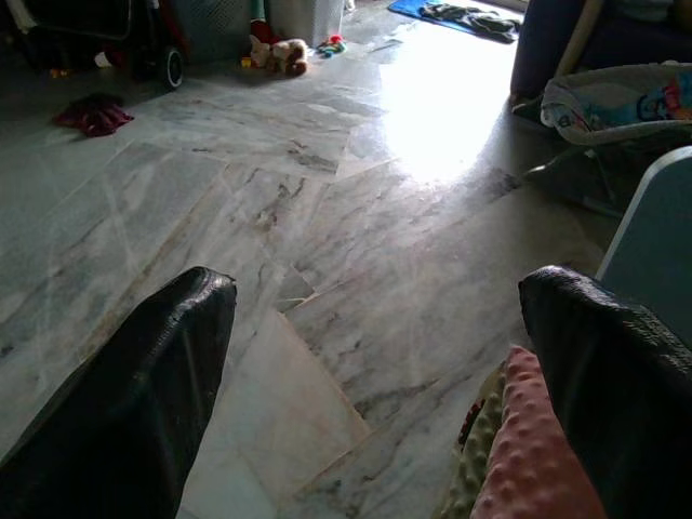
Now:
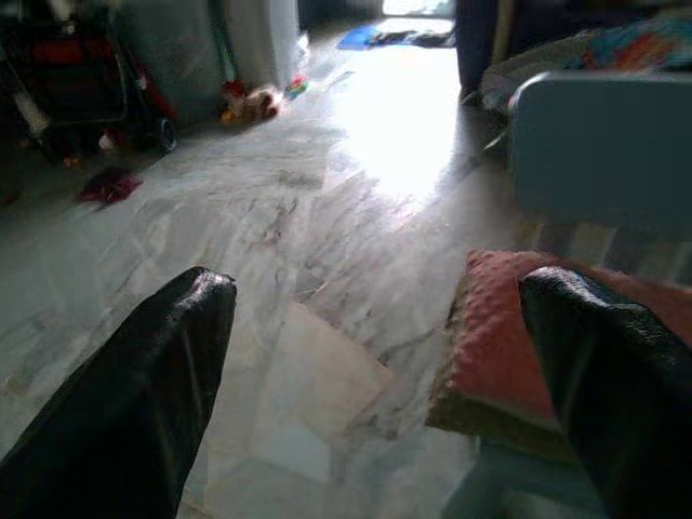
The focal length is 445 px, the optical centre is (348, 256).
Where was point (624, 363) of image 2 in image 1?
on the gripper
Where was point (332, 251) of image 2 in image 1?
[331, 255]
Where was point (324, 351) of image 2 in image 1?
[296, 382]
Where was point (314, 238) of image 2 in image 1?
[313, 234]
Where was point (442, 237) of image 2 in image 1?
[460, 266]
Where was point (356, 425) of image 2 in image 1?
[313, 488]
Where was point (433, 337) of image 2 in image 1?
[425, 393]
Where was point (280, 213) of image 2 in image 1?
[281, 194]
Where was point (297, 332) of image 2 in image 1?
[269, 349]
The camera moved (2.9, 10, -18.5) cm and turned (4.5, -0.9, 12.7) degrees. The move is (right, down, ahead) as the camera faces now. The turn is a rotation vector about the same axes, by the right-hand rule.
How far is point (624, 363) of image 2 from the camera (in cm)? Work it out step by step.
Same point in image 1: it moves with the camera, so can't triangulate
Depth: about 6.9 cm
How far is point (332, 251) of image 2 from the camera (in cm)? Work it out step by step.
Same point in image 1: (331, 255)
Lens distortion: small
With the camera's turn undone = (331, 255) rotated by (-4.5, 0.9, -12.7) degrees = (342, 293)
Disparity in y = 293 - 251 = 42 px
Pixels from centre = 293 - 256 = 37 px
Depth = (focal length * move down - pixels from centre * move ahead) / disparity = (445 * 10 - 37 * (-18.5)) / 42 = (4450 - (-684.5)) / 42 = 5134.5 / 42 = 122.2 cm
